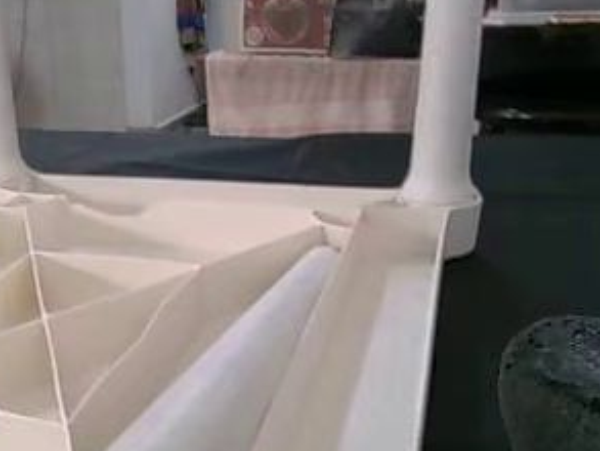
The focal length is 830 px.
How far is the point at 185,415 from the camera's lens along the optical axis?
0.841 ft

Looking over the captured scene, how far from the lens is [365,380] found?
340mm

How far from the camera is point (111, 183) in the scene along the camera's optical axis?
59.9 cm

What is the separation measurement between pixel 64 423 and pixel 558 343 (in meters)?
0.22

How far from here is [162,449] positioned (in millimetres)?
231

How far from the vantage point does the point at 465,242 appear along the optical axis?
0.54 m

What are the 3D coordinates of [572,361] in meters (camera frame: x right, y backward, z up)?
(0.028, -0.090, -0.014)

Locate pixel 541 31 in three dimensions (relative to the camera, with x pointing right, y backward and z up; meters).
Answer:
(0.284, -1.076, 0.230)

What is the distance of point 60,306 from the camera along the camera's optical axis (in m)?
0.43

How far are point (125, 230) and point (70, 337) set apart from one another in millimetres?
188

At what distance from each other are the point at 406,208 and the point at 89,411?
0.945 ft

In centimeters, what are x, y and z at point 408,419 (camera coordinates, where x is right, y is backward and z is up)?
(3.9, -31.0, -7.1)

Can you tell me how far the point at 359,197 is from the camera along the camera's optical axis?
1.835 ft

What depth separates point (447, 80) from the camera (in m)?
0.52

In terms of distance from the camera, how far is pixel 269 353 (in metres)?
0.33
